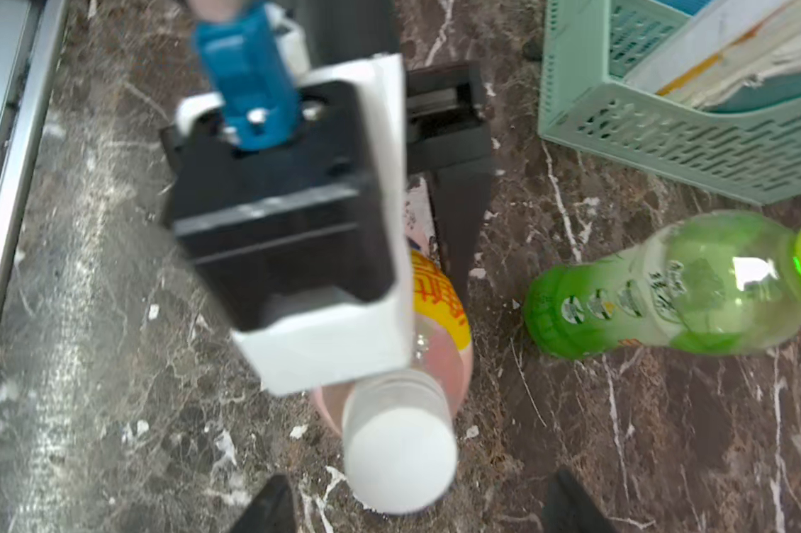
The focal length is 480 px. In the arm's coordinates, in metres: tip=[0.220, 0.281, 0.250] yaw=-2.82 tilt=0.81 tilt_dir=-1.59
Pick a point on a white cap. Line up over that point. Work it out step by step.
White cap: pixel (400, 459)
Going straight down, the gripper lands at: (386, 476)
Error right in the image ≈ 0.003 m
Error up in the image ≈ 0.003 m
Image right, in the arm's axes = (cos(yaw), sin(yaw)) = (cos(-2.82), sin(-2.82)) = (-0.949, -0.316)
Image up, in the arm's axes = (-sin(yaw), cos(yaw)) = (0.316, -0.949)
Move = error right × image right + error up × image up = 0.003 × (-0.949, -0.316) + 0.003 × (0.316, -0.949) = (-0.002, -0.004) m
New position = tip + move = (0.220, 0.281) + (-0.002, -0.004) = (0.218, 0.277) m
Distance to move = √((-0.002)² + (-0.004)²) = 0.004 m
Lined up to begin with (within 0.02 m)? 0.004 < 0.02, so yes
